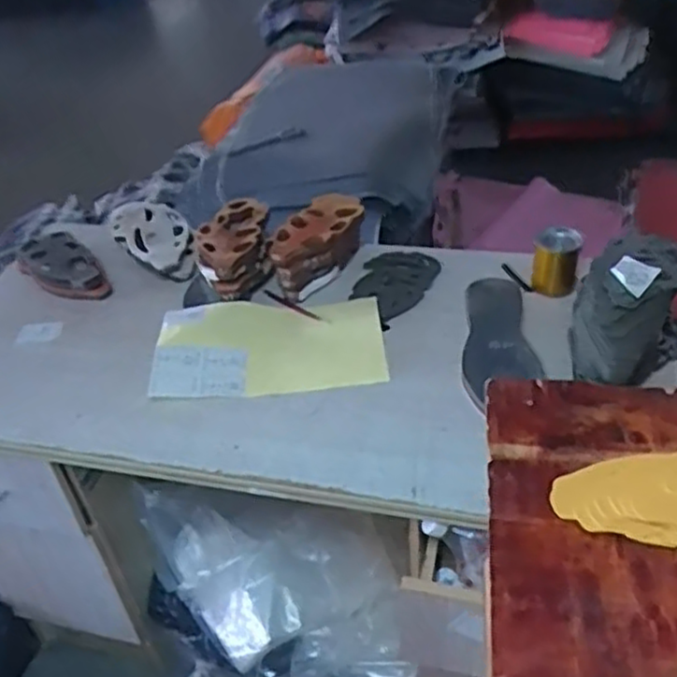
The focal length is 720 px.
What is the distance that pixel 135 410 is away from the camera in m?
1.024

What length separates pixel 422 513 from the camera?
2.843 feet

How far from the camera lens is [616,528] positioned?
2.155 feet

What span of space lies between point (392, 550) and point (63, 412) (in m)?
0.608

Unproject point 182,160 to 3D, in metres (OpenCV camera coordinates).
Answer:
(-0.560, -0.641, 2.594)

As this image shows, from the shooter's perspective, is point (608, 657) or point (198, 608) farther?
point (198, 608)

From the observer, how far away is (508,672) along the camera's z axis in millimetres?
576

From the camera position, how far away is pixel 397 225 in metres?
1.794

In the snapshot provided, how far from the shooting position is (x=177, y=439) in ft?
3.219

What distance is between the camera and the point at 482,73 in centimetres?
270.3

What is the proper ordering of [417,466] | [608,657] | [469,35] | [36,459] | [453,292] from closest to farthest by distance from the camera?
[608,657]
[417,466]
[36,459]
[453,292]
[469,35]

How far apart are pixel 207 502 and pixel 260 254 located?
0.435m

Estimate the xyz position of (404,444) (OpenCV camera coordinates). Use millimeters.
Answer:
(86, 138, 937)

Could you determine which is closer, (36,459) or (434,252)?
(36,459)

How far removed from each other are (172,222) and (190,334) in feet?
0.966

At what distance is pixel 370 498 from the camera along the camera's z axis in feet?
2.905

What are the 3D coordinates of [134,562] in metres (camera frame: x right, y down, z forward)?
(-0.382, 0.419, 1.350)

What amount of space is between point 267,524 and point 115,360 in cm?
38.2

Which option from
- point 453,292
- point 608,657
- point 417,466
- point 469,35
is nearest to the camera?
point 608,657

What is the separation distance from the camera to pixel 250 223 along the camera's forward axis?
1215 mm

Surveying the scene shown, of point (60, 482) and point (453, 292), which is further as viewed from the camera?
point (453, 292)

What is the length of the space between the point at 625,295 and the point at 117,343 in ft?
2.483

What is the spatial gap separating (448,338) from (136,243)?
1.976 ft
